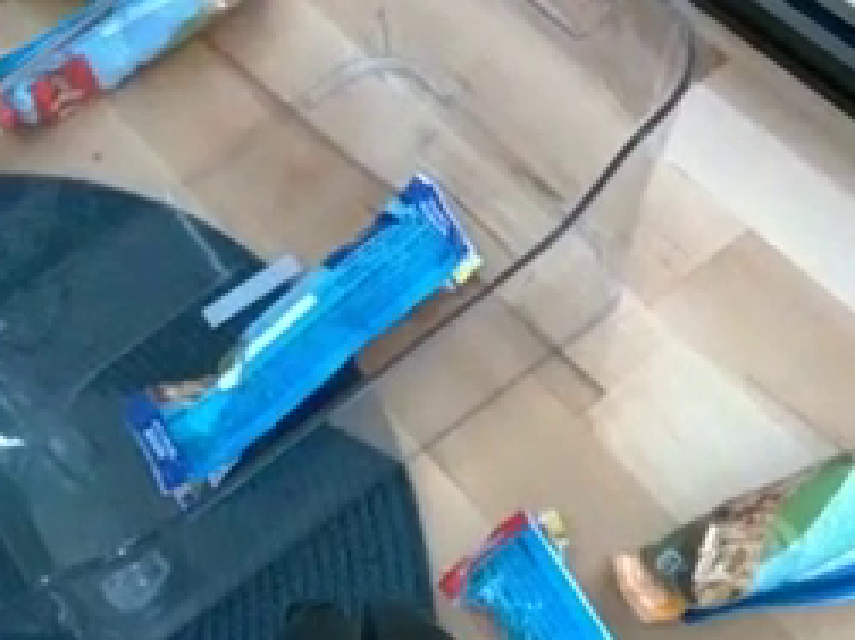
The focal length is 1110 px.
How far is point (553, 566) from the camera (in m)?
0.314
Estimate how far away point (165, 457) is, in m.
0.360
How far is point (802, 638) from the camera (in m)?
0.316
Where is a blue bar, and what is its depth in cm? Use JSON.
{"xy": [311, 376], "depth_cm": 35.7}
